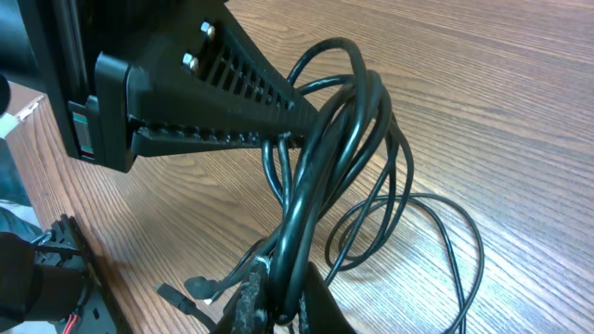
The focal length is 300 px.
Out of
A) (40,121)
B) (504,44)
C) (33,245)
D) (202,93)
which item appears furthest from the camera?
(40,121)

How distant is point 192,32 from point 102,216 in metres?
0.480

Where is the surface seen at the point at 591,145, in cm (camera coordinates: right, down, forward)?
(29.8, -2.0, 30.0)

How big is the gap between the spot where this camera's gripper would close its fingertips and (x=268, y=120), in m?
0.063

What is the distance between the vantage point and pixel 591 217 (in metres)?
0.275

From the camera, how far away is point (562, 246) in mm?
272

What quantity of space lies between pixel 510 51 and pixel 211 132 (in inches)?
16.34

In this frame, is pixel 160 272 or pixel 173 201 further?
pixel 173 201

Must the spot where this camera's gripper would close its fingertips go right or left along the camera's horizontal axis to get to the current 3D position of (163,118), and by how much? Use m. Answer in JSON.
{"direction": "left", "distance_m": 0.046}

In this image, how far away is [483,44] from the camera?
392 mm

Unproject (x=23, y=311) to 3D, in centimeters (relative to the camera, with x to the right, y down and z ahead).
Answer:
(-28.6, 15.4, 31.7)

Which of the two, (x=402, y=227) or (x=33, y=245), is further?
(x=33, y=245)

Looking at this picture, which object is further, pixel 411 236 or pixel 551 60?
pixel 551 60

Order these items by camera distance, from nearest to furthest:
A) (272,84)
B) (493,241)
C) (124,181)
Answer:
(272,84), (493,241), (124,181)

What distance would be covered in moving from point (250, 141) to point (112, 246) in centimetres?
42.4

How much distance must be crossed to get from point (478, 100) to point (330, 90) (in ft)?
0.622

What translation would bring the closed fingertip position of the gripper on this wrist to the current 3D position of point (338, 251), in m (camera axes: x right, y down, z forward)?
(0.049, 0.062, 0.241)

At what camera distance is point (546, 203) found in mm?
291

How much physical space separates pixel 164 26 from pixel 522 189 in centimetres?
34.9

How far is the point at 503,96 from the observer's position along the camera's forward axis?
0.352 metres

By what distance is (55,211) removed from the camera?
529 millimetres

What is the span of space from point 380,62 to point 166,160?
0.367m

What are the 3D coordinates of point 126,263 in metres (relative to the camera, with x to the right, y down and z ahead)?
(-0.239, 0.140, 0.426)

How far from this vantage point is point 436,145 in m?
0.353

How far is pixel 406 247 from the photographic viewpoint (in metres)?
0.315

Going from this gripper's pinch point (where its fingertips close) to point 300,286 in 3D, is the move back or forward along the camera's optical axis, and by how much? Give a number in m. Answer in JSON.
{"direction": "back", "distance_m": 0.019}

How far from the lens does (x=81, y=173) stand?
55.0 centimetres
